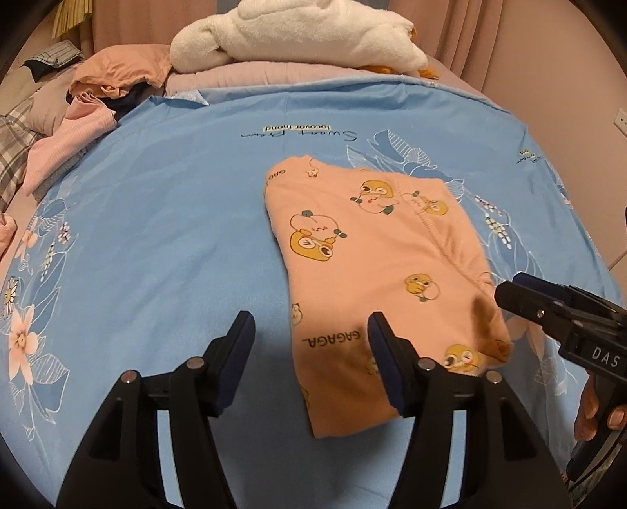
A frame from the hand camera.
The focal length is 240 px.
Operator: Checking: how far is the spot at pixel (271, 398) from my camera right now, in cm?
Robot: 13.5 centimetres
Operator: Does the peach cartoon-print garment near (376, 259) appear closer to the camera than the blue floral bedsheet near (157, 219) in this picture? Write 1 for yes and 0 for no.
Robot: 1
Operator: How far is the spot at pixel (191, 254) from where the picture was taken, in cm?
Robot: 19.4 centimetres
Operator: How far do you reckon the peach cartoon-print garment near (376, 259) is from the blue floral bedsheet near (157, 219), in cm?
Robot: 22.2 centimetres
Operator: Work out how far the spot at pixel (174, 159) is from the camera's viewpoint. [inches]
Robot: 11.1 inches
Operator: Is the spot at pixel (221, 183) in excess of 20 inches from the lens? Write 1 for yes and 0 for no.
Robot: 0
